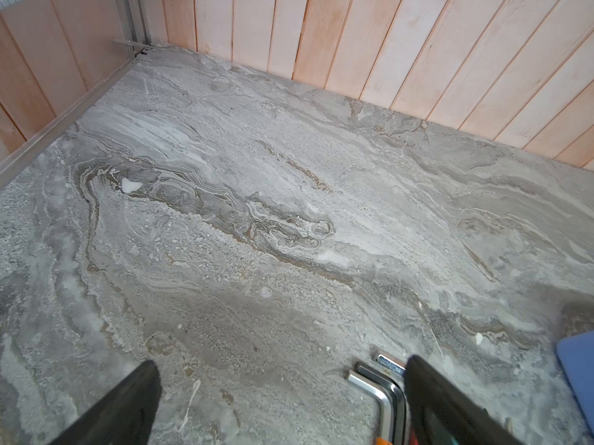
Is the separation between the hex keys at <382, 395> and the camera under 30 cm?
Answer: Yes.
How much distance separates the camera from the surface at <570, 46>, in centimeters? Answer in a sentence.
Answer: The camera is separated from the surface at <570, 46> by 43 cm.
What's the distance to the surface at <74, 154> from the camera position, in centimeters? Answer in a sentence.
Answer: The surface at <74, 154> appears at a camera distance of 27 cm.
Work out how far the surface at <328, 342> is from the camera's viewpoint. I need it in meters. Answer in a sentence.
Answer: Along the camera's viewing axis, the surface at <328, 342> is 0.22 m out.
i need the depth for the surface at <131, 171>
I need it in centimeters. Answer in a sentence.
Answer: The distance between the lens and the surface at <131, 171> is 27 cm.
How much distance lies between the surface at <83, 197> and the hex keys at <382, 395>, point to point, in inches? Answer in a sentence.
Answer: The distance separating the surface at <83, 197> and the hex keys at <382, 395> is roughly 13 in.
